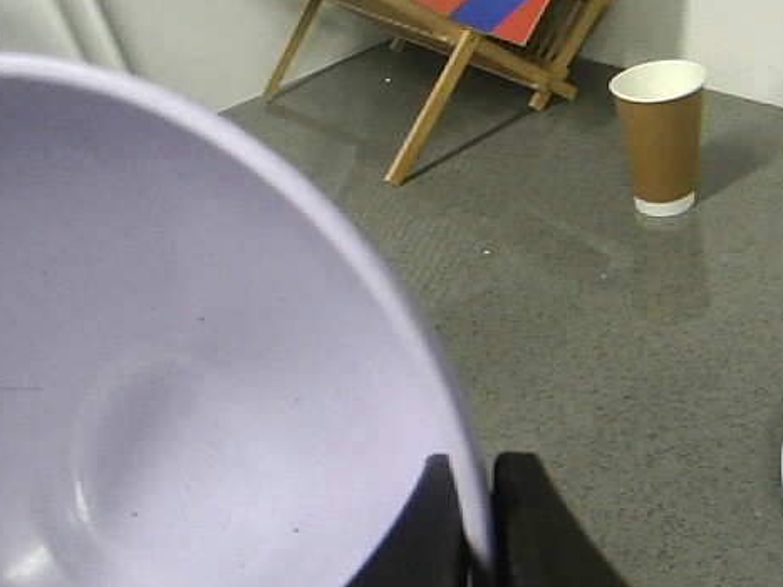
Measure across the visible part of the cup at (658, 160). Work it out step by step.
True size ≈ 14.9 cm
Opposite edges: (658, 61), (658, 215)
Apparent size = 215 − 61 = 154 px
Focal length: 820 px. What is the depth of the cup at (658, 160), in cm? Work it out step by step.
Depth = focal length × true size ÷ apparent size = 820 × 14.9 ÷ 154 = 79.3 cm
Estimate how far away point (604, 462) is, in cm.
58.1
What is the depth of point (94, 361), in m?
0.155
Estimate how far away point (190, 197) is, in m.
0.131
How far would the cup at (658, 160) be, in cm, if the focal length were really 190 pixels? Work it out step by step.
Depth = focal length × true size ÷ apparent size = 190 × 14.9 ÷ 154 = 18.4 cm
